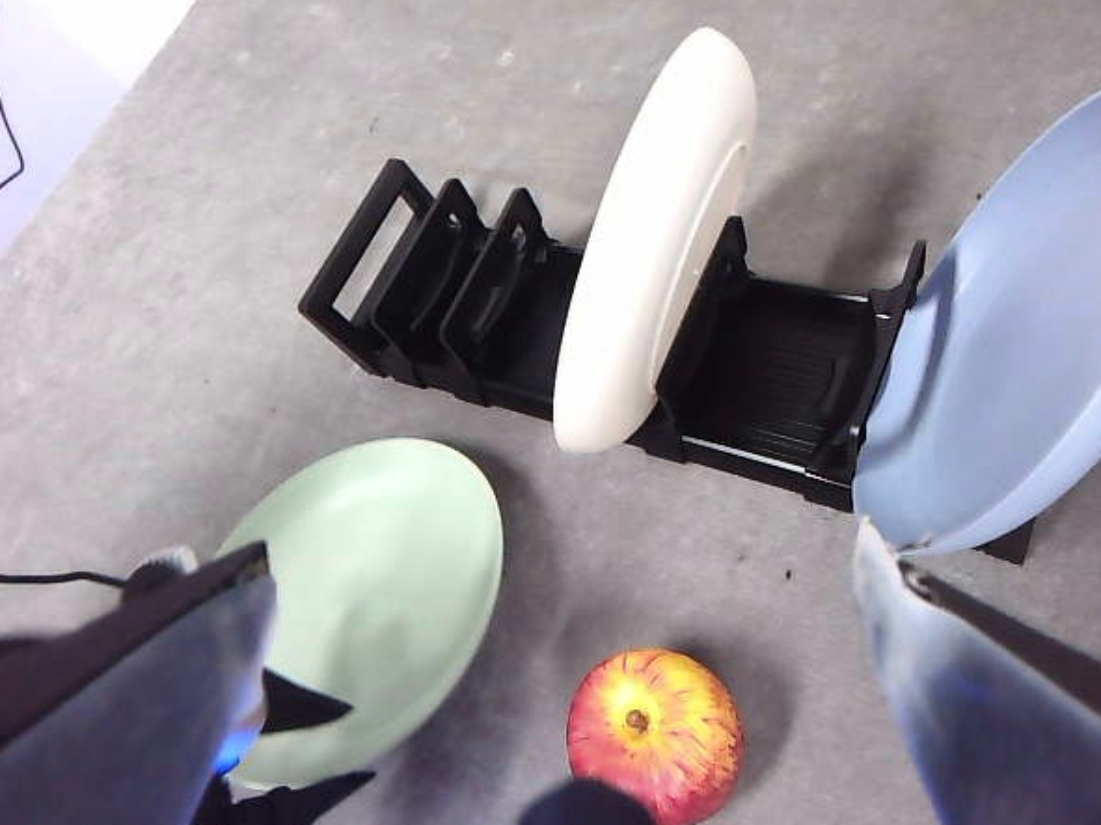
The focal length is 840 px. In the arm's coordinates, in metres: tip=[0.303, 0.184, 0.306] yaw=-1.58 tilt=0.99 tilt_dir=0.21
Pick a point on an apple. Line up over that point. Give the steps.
Apple: pixel (656, 730)
Going straight down, the gripper lands at: (773, 814)
Offset right in the image ≈ -0.036 m
Offset up in the image ≈ 0.024 m
Image right, in the arm's axes = (cos(yaw), sin(yaw)) = (cos(-1.58), sin(-1.58)) = (-0.009, -1.000)
Image up, in the arm's axes = (-sin(yaw), cos(yaw)) = (1.000, -0.009)
Move = offset right × image right + offset up × image up = -0.036 × (-0.009, -1.000) + 0.024 × (1.000, -0.009) = (0.024, 0.036) m
Goal = tip + move = (0.303, 0.184) + (0.024, 0.036) = (0.327, 0.220) m
Distance to move = √(0.024² + 0.036²) = 0.043 m
Lined up to begin with (within 0.02 m)? 0.043 ≥ 0.02, so no
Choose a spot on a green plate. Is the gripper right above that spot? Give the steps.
Green plate: pixel (382, 535)
Going straight down, the gripper lands at: (773, 814)
Offset right in the image ≈ -0.209 m
Offset up in the image ≈ 0.157 m
Image right, in the arm's axes = (cos(yaw), sin(yaw)) = (cos(-1.58), sin(-1.58)) = (-0.009, -1.000)
Image up, in the arm's axes = (-sin(yaw), cos(yaw)) = (1.000, -0.009)
Move = offset right × image right + offset up × image up = -0.209 × (-0.009, -1.000) + 0.157 × (1.000, -0.009) = (0.159, 0.208) m
Goal = tip + move = (0.303, 0.184) + (0.159, 0.208) = (0.462, 0.392) m
Distance to move = √(0.159² + 0.208²) = 0.262 m
Lined up (within 0.02 m)? 0.262 ≥ 0.02, so no
